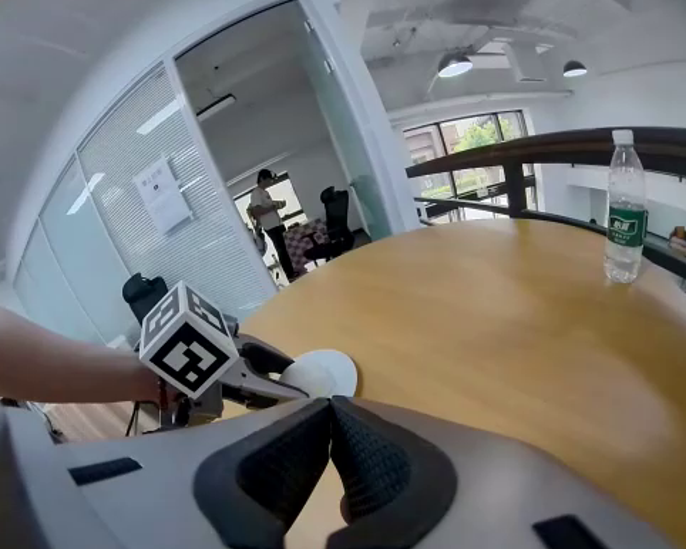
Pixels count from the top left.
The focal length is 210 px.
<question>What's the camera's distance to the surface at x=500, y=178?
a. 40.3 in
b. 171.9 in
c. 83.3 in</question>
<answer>b</answer>
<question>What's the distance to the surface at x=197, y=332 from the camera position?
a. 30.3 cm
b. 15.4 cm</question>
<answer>b</answer>
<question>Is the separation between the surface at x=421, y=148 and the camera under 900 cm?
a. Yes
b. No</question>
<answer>a</answer>
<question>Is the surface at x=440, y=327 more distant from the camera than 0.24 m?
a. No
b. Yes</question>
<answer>b</answer>
